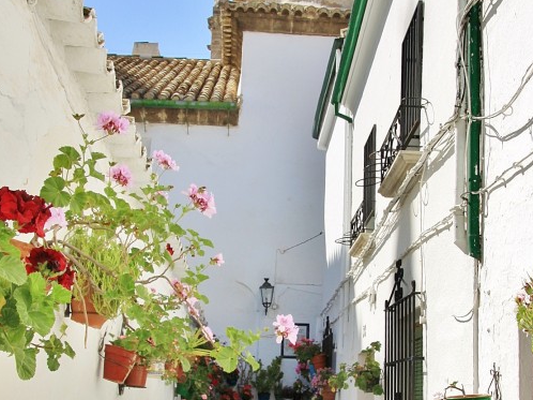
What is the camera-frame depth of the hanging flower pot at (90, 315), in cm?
350.0
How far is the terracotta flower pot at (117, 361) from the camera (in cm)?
450.4
